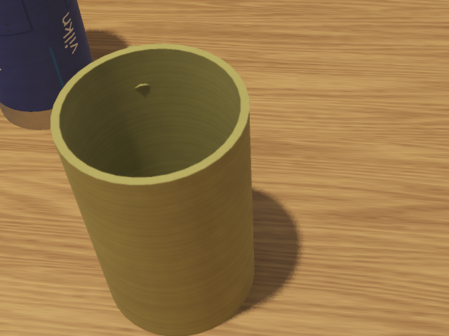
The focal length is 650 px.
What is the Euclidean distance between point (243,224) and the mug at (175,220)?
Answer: 4.1 centimetres.
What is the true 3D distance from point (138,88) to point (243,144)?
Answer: 6.1 centimetres.
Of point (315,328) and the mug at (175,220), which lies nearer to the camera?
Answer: The mug at (175,220).
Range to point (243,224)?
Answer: 25.4 centimetres.
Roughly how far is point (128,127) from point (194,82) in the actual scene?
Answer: 3.7 centimetres.
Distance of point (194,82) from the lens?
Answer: 25.7 centimetres.
